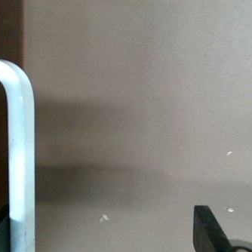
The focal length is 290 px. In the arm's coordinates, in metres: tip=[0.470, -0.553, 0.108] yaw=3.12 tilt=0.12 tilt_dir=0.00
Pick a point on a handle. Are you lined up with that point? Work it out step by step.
Handle: pixel (22, 169)
Going straight down, the gripper lands at: (130, 165)
Error right in the picture ≈ -0.031 m
Error up in the picture ≈ 0.040 m
Picture right, in the arm's axes = (cos(yaw), sin(yaw)) = (cos(3.12), sin(3.12)) = (-1.000, 0.022)
Picture up, in the arm's axes = (-sin(yaw), cos(yaw)) = (-0.022, -1.000)
Move = error right × picture right + error up × picture up = -0.031 × (-1.000, 0.022) + 0.040 × (-0.022, -1.000) = (0.030, -0.041) m
New position = tip + move = (0.470, -0.553) + (0.030, -0.041) = (0.500, -0.594) m
Distance to move = √(0.030² + (-0.041)²) = 0.051 m
Lined up (within 0.02 m)? 0.051 ≥ 0.02, so no
